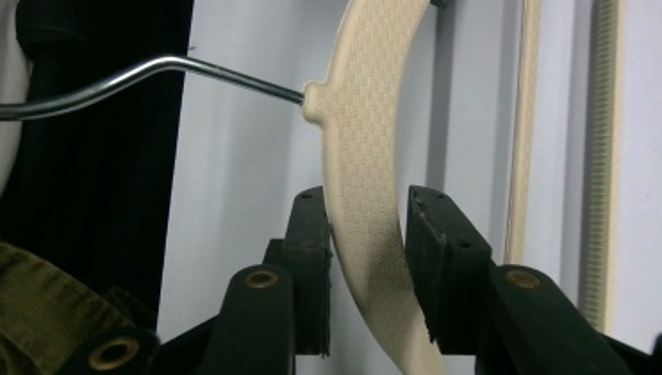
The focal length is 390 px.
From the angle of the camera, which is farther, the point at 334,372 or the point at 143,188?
the point at 143,188

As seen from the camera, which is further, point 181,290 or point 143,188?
point 143,188

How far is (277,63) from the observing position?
0.143 m

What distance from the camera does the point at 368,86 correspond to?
0.249 ft

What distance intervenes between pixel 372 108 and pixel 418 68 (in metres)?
0.081

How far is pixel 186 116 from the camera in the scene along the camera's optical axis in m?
0.139

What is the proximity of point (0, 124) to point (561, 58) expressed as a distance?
0.747 feet

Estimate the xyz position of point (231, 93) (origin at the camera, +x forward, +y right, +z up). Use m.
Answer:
(0.141, -0.036, 0.034)

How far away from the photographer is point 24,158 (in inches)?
6.52

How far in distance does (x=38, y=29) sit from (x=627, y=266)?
256 mm

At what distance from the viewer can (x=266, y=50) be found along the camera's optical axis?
0.143m

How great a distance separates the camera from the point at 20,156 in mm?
166

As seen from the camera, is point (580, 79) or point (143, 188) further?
point (143, 188)

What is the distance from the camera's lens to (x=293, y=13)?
145mm

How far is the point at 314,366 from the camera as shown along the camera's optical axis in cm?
13.5

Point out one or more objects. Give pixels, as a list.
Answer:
- hook (136,75)

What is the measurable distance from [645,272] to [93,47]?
0.810 feet

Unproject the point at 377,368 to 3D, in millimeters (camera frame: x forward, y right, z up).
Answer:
(137, 17, -65)
